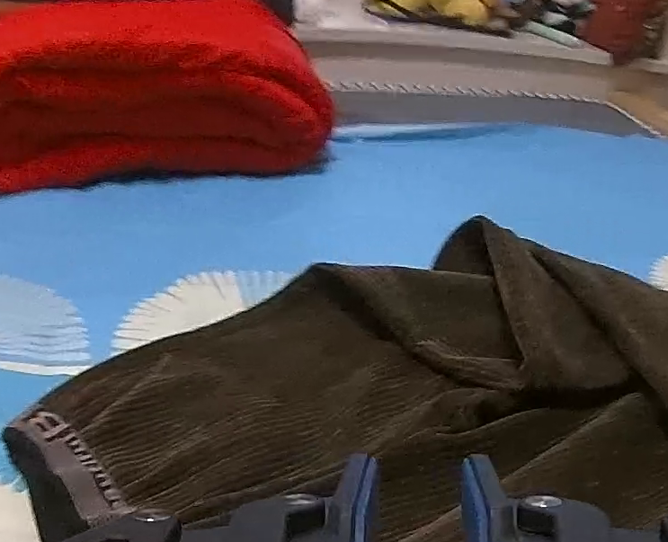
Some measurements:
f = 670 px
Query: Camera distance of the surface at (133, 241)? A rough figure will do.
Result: ~79 cm
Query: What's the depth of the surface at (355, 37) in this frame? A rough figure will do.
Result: ~144 cm
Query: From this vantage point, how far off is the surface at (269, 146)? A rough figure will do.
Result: ~97 cm
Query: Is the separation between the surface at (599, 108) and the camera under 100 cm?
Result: no
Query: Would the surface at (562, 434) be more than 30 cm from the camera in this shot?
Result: yes
